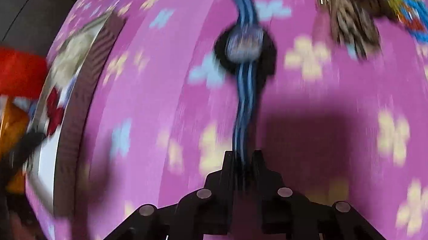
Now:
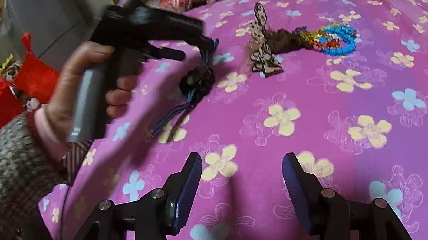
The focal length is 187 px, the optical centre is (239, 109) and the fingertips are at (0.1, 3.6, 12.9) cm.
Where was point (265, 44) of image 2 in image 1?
[352, 5]
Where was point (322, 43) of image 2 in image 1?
[408, 20]
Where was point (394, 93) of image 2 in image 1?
out of view
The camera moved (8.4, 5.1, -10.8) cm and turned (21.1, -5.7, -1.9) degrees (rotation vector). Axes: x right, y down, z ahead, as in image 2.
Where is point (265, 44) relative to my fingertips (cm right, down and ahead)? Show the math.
Same point in image 1: (352, 5)
Lens distortion: too large to triangulate
Depth by eye ≈ 24.3 cm
Right of the camera ≈ 3.6 cm
Down from the camera ≈ -9.0 cm
Offset = (right, down, depth) - fingertips = (3.6, -9.0, 24.3) - (0.1, 3.6, 12.9) = (3.5, -12.6, 11.4) cm
Is that point where the fingertips would close? no
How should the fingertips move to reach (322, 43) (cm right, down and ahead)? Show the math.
Same point in image 1: (408, 20)
Lens distortion: too large to triangulate
Depth by eye ≈ 23.8 cm
Right of the camera ≈ 12.1 cm
Down from the camera ≈ -9.6 cm
Offset = (right, down, depth) - fingertips = (12.1, -9.6, 23.8) - (0.1, 3.6, 12.9) = (12.0, -13.2, 10.9) cm
Is that point where the fingertips would close? no
